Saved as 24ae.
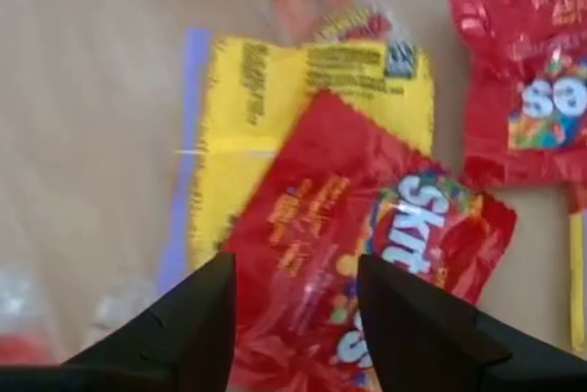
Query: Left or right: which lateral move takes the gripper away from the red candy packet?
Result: left
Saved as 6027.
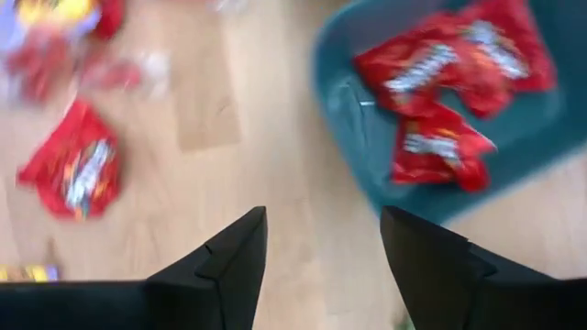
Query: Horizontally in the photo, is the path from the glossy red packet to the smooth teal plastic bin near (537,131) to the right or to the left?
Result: right
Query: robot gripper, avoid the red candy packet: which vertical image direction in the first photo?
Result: down
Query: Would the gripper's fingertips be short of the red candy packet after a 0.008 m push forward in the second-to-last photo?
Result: yes
